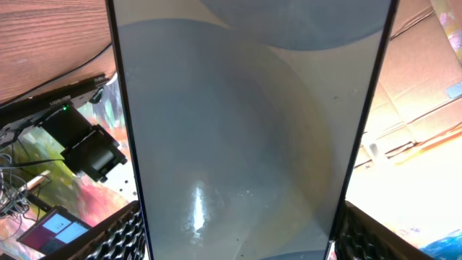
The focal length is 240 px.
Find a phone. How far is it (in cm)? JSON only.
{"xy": [249, 73], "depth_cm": 7.0}
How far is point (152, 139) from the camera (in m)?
0.08
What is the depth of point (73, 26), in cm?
29.9
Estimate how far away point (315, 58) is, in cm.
6.9
